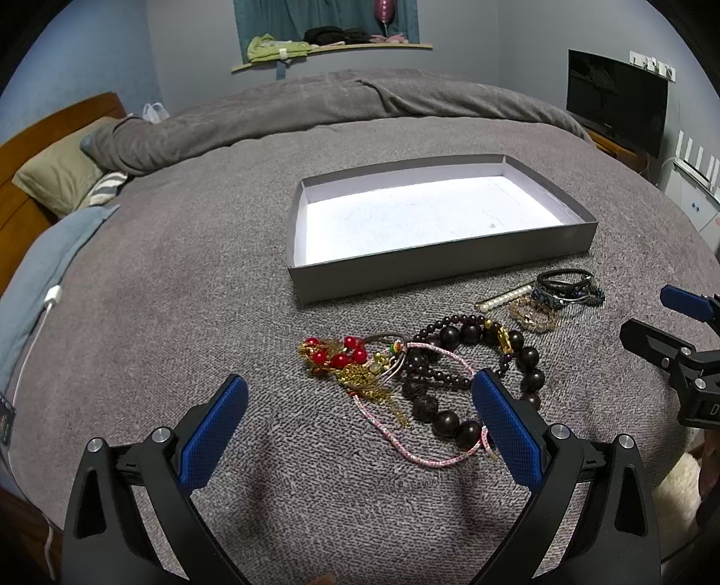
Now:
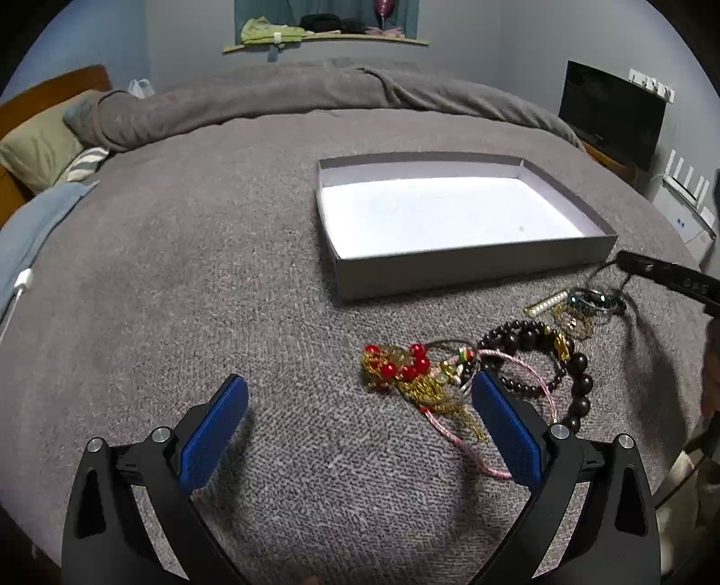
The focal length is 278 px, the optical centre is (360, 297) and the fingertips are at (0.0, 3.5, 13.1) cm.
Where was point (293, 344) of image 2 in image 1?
[260, 339]
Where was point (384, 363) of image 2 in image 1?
[315, 351]
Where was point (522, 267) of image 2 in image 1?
[481, 263]
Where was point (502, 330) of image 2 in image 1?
[440, 325]
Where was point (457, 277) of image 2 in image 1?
[407, 277]
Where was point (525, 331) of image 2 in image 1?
[466, 325]
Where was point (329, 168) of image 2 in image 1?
[313, 186]
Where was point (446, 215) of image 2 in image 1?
[415, 220]
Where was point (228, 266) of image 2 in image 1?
[222, 279]
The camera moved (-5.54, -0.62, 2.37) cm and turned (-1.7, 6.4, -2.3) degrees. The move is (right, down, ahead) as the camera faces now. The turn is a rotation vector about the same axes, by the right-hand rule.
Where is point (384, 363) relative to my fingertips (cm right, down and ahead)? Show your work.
Same point in image 1: (315, 351)
Lens distortion: small
Corrected for the turn = (315, 351) rotated by (1.7, -6.4, 2.3) degrees = (281, 341)
Shift in x = 281 − 384 = -103 px
Pixels from centre = 281 − 360 = -79 px
Depth = (focal length × move right − pixels from centre × move ahead) / shift = (278 × (-5.54) − (-79) × 2.37) / (-103) = (-1540.12 − (-187.23)) / (-103) = -1352.89 / (-103) = 13.1 cm
Right of the camera = (x − centre x) × depth / focal length = (384 − 360) × 13.1 / 278 = 1.1 cm
Down from the camera = (y − centre y) × depth / focal length = (363 − 297) × 13.1 / 278 = 3.1 cm
From the fingertips = (right, down, depth) − fingertips = (1.1, 3.1, 13.1) − (0.0, 3.5, 13.1) = (1.1, -0.4, 0.0) cm
Between the fingers? yes
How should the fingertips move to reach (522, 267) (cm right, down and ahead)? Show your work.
Same point in image 1: (481, 263)
Lens distortion: too large to triangulate
Depth ≈ 18.6 cm
Right of the camera ≈ 12.4 cm
Down from the camera ≈ -2.2 cm
From the fingertips = (right, down, depth) − fingertips = (12.4, -2.2, 18.6) − (0.0, 3.5, 13.1) = (12.4, -5.7, 5.5) cm
Between the fingers? no
